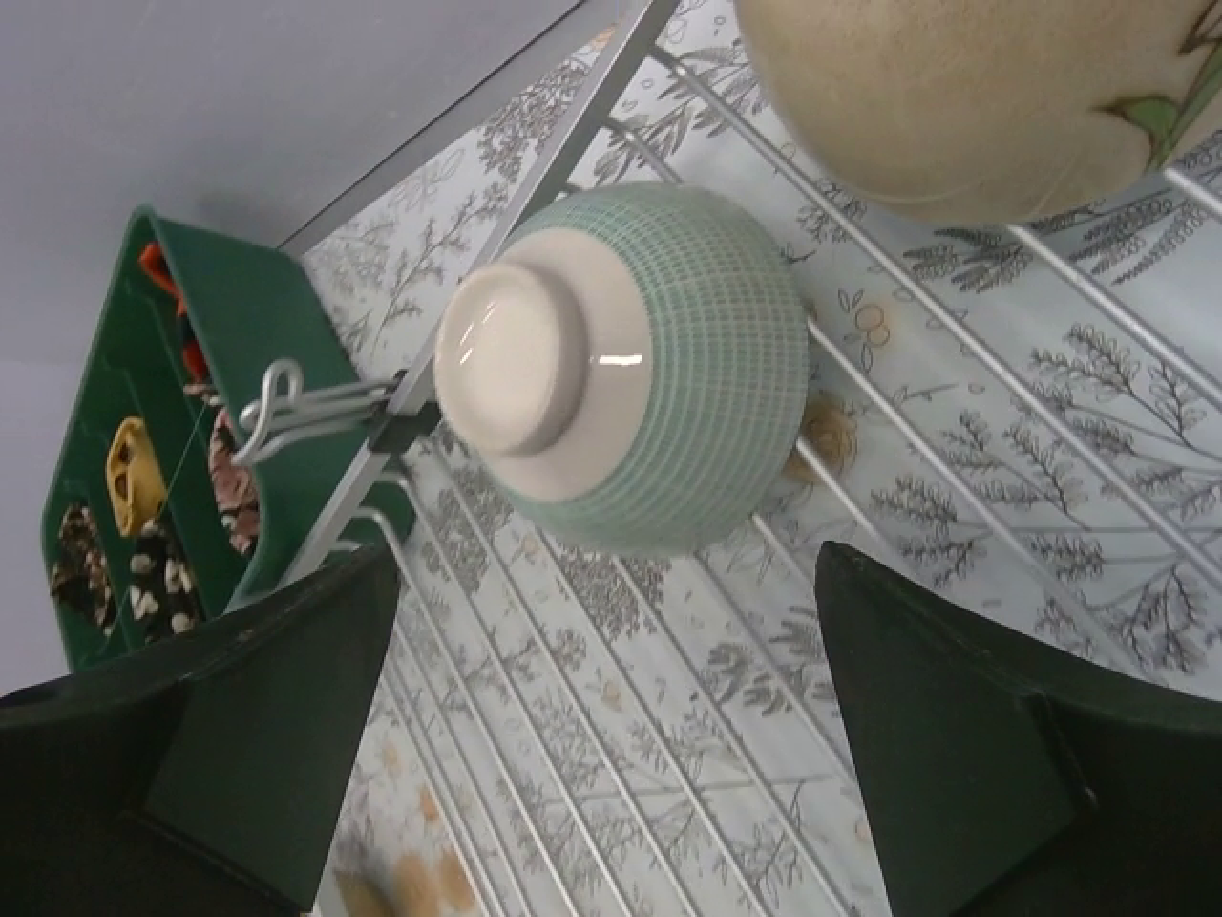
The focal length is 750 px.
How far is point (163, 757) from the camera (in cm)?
7.3
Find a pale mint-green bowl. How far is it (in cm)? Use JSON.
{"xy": [650, 365], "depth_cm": 17.5}
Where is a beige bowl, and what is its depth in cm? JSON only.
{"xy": [993, 86], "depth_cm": 11.6}
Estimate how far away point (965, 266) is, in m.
0.211
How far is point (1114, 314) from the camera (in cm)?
18.7
